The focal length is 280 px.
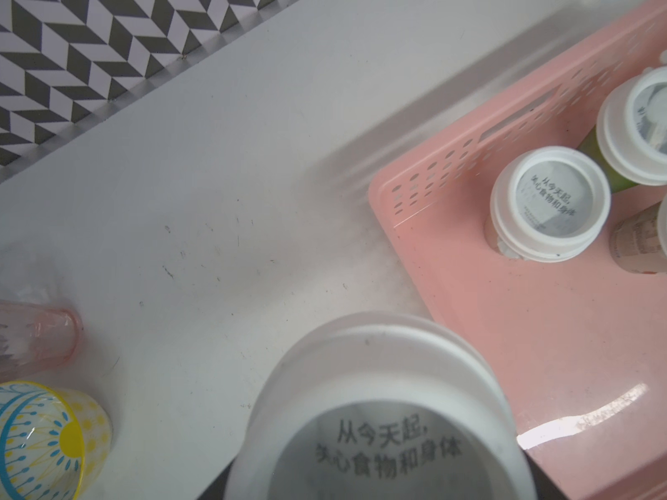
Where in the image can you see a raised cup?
[376, 411]

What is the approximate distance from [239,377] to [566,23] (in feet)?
1.512

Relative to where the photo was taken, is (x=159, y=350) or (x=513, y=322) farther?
(x=159, y=350)

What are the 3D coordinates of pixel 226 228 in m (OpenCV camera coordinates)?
(-0.107, -0.019, 0.302)

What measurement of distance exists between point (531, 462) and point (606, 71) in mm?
291

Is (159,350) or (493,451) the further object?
(159,350)

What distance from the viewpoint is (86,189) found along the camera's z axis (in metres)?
0.344

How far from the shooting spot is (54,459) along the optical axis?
283 millimetres

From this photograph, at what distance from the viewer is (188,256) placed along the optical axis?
30.6cm

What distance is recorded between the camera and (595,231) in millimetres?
160

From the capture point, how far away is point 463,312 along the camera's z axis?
242mm

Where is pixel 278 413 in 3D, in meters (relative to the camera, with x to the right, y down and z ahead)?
(-0.012, 0.036, 0.064)

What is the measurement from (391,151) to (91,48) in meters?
0.312

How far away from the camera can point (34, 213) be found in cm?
35.1

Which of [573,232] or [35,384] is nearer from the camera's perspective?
[573,232]

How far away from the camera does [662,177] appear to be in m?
0.168

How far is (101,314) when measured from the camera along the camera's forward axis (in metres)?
0.313

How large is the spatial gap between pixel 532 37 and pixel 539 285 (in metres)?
0.234
